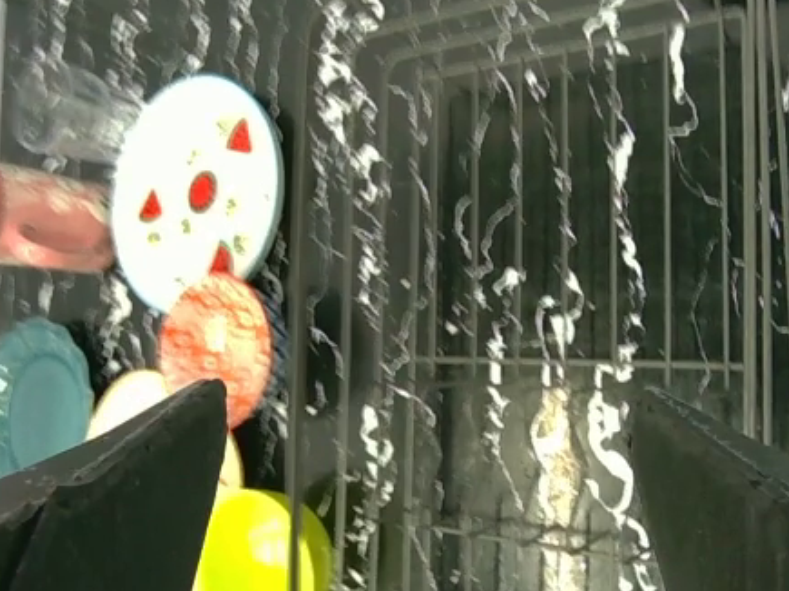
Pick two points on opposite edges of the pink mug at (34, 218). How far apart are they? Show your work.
True span: about 8.3 cm
Endpoints: (25, 266), (44, 173)
Span in pixels = sqrt((44 - 25)^2 + (266 - 173)^2) = 95 px
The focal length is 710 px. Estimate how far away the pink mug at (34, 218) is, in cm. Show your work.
Distance from the camera = focal length * true span / span in pixels = 710 * 8.3 / 95 = 62.0 cm
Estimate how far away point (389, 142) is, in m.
0.524
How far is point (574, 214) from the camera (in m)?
0.447
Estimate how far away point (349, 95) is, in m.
0.546
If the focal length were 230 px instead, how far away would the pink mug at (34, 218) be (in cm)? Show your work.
Distance from the camera = focal length * true span / span in pixels = 230 * 8.3 / 95 = 20.1 cm
